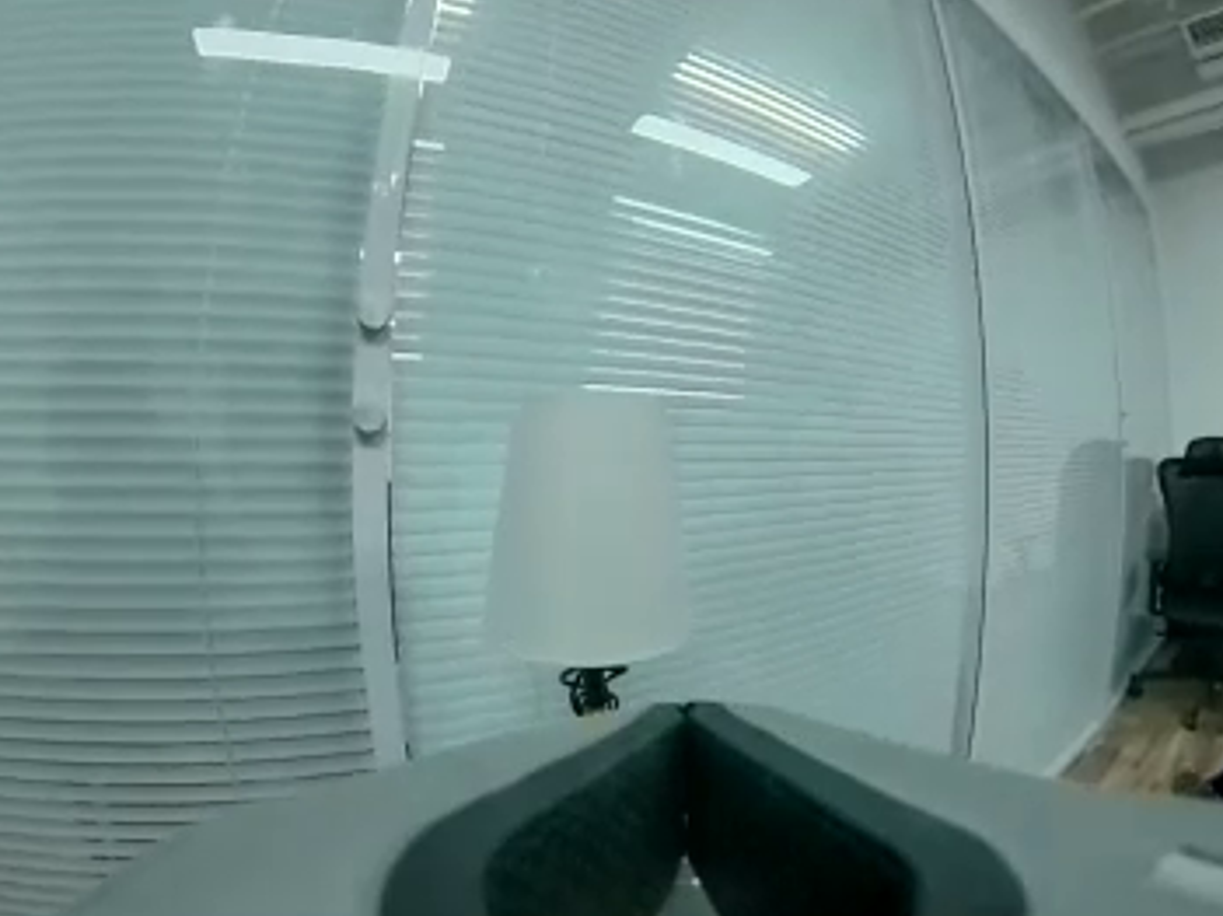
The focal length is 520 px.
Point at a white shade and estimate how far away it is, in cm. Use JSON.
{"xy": [585, 585], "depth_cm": 32.4}
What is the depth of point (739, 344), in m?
0.687
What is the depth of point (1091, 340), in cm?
146.2
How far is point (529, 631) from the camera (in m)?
0.321
